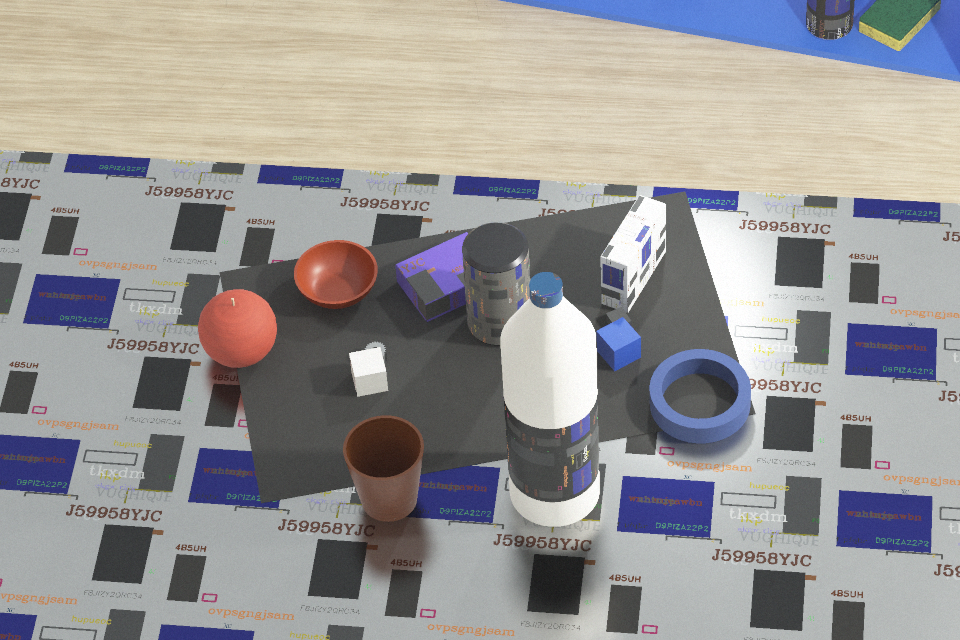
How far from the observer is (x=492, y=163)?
164.47 inches

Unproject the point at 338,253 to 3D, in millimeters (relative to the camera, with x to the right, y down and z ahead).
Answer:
(-147, -69, 3173)

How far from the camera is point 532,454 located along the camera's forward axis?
287.9cm

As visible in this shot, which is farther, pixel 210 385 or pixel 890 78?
pixel 890 78

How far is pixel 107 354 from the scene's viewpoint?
3124 mm

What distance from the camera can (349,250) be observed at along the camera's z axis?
10.399ft

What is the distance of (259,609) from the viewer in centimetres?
291.6

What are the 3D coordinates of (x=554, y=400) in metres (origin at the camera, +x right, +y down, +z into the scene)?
(0.068, 0.074, 2.809)

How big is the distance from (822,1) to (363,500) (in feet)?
5.00

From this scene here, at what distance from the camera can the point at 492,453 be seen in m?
3.02

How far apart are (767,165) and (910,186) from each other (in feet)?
0.64

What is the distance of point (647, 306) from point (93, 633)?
66.1 centimetres

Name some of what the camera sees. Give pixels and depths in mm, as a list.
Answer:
- box (435, 278): 3130 mm

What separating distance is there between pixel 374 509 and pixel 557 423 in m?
0.23

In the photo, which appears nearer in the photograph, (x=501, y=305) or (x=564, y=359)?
(x=564, y=359)

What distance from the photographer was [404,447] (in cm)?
296.8

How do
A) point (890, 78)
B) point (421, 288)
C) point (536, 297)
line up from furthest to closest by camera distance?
1. point (890, 78)
2. point (421, 288)
3. point (536, 297)

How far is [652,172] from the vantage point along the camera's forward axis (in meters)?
4.15
